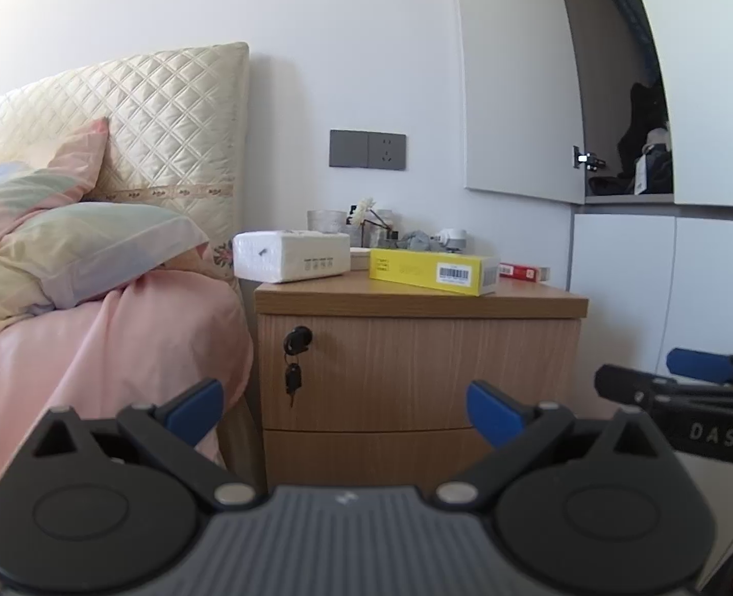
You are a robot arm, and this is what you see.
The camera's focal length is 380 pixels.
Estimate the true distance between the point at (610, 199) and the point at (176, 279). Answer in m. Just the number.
0.925
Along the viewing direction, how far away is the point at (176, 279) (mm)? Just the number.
502
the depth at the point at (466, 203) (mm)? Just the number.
852
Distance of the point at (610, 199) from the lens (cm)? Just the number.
75.0
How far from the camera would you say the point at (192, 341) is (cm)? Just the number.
39.6
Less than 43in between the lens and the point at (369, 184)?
yes
